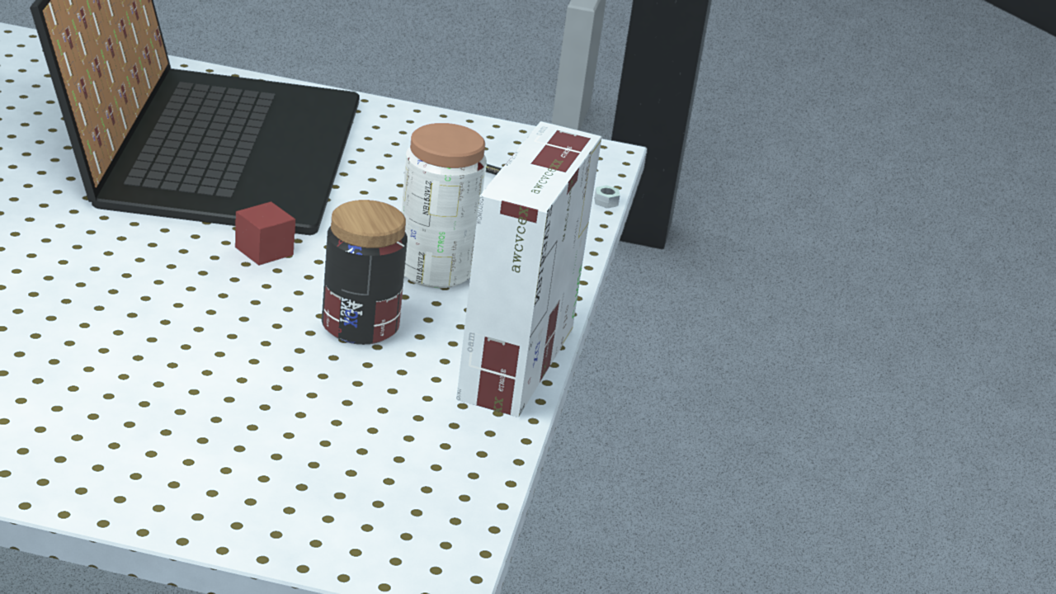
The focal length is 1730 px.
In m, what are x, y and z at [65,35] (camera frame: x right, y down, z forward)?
(-0.456, -0.258, 1.711)

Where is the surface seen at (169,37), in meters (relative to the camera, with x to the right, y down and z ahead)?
(-0.776, -0.562, 3.755)

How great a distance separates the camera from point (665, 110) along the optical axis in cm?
305.1

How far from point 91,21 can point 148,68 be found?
0.170 metres

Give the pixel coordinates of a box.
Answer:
[526, 266]

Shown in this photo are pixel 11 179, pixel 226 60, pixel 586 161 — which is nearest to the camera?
pixel 586 161

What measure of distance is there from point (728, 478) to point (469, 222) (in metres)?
1.051

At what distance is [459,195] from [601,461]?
1.024m

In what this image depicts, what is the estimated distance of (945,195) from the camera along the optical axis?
352.8 centimetres

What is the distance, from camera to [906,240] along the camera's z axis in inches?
131.37

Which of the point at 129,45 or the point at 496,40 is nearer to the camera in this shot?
the point at 129,45

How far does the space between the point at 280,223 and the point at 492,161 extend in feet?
1.124

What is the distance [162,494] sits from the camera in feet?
4.515

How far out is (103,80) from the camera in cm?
180.7

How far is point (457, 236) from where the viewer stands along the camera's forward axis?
1.670m

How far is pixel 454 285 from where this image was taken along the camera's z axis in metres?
1.702

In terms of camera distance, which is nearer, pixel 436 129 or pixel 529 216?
pixel 529 216

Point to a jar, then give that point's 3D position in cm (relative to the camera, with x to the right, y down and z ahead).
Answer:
(442, 203), at (-8.1, -8.9, 164.7)

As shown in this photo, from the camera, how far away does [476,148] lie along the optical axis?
5.391 ft
